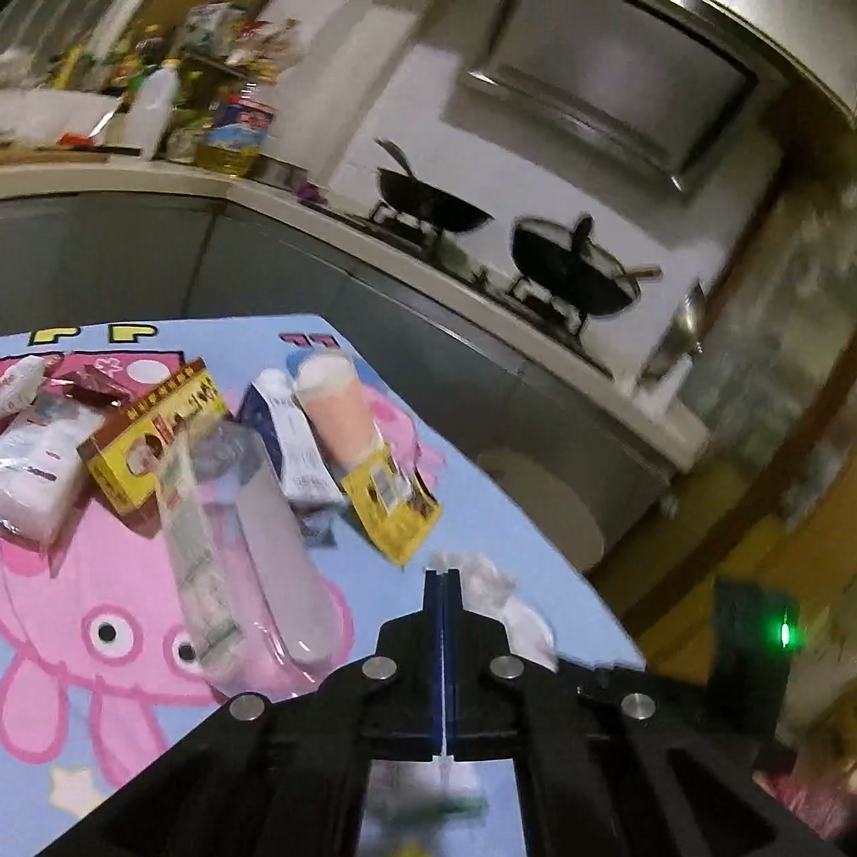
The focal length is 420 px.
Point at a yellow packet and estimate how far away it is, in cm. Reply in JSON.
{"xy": [396, 509], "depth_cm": 34.4}
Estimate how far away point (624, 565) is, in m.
0.790
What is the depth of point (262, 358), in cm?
42.0
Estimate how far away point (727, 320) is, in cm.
87.0
